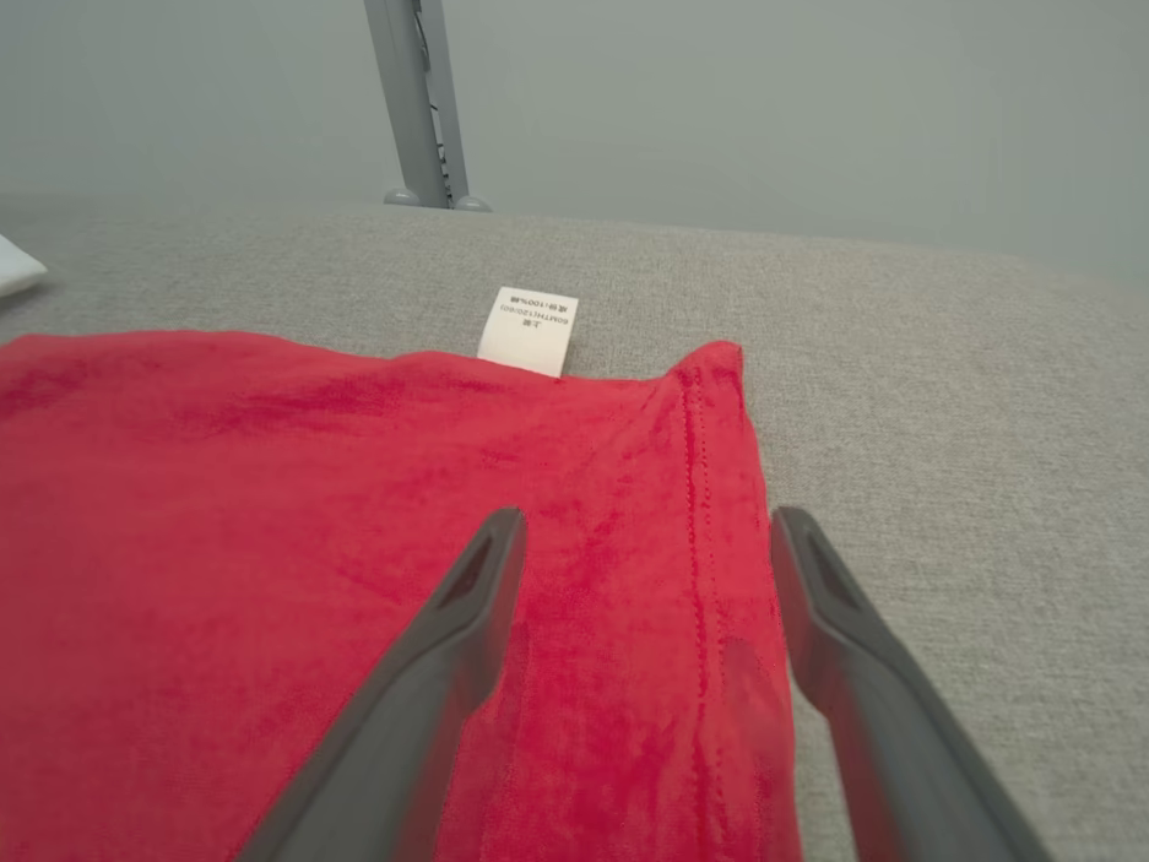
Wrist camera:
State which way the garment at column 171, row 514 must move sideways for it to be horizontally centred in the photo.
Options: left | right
right

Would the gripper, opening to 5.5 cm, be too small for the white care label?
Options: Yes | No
No

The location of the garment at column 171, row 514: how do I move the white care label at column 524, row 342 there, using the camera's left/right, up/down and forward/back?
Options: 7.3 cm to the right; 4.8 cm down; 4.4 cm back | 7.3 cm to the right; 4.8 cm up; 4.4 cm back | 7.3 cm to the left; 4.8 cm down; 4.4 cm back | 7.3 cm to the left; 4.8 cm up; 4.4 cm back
7.3 cm to the left; 4.8 cm down; 4.4 cm back

